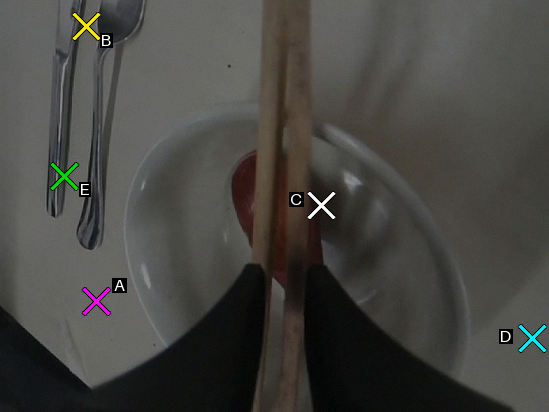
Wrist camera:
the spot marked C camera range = 0.182 meters.
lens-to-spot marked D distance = 0.161 meters.
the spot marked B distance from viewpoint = 0.216 meters.
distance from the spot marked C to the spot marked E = 0.175 meters.
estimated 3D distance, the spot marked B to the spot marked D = 0.244 meters.
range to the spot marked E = 0.267 meters.
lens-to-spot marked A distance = 0.299 meters.
